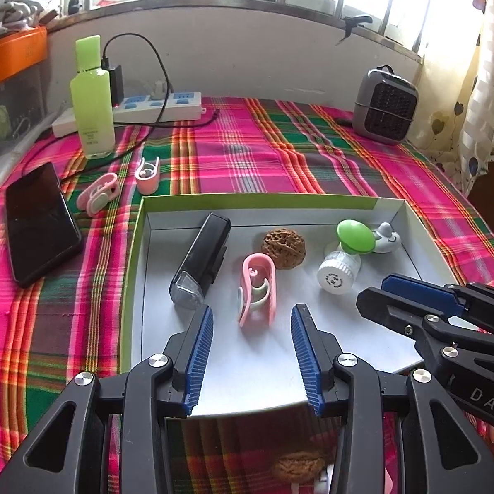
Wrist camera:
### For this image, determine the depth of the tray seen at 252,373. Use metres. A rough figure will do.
Roughly 0.14 metres.

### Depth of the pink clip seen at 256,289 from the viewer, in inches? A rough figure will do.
Roughly 6 inches.

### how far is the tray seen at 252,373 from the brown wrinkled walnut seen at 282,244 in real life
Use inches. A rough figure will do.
Roughly 3 inches.

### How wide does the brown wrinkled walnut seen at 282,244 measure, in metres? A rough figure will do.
Roughly 0.03 metres.

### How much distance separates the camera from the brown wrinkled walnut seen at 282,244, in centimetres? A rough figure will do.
Roughly 17 centimetres.

